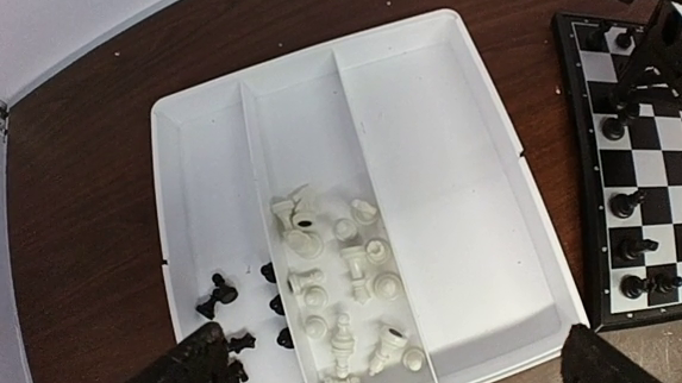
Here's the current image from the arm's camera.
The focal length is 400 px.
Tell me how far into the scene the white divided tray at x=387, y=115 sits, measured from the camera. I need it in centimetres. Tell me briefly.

About 32.3 cm from the camera.

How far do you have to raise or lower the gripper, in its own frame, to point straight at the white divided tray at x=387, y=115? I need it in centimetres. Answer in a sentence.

It's 2.5 cm down in the gripper's frame.

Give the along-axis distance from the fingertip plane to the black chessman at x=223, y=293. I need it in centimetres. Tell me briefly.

Looks like 13.3 cm.

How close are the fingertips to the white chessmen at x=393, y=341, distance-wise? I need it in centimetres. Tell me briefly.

About 16.9 cm.

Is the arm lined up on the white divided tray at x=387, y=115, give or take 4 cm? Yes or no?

Yes

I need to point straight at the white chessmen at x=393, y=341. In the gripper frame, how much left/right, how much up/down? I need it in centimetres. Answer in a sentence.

You'd move 0.1 cm left and 13.3 cm down.

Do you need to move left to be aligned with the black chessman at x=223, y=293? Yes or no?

Yes

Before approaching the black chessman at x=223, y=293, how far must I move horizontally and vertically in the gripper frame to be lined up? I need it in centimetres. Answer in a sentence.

You'd move 12.8 cm left and 12.4 cm down.

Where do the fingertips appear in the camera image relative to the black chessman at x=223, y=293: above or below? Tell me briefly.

In the camera image, the fingertips are below the black chessman at x=223, y=293.

